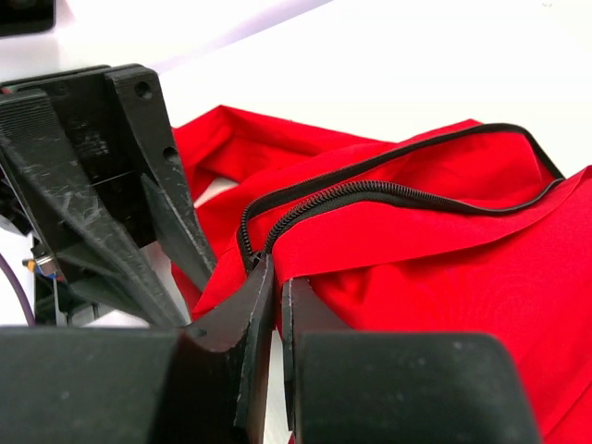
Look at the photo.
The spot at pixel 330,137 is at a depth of 0.393 m.
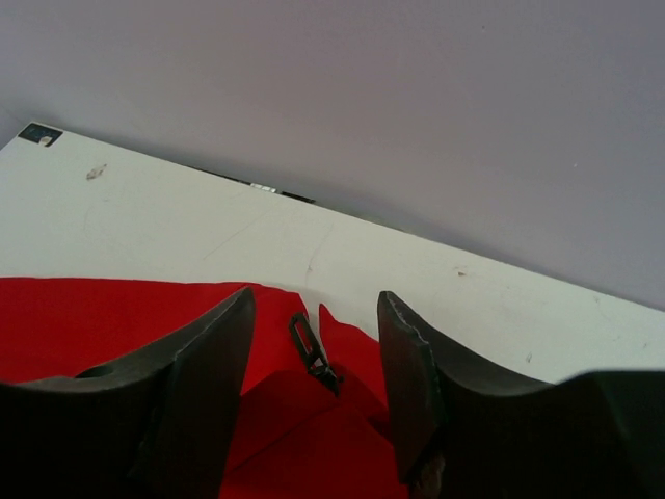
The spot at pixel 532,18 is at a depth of 0.171 m.
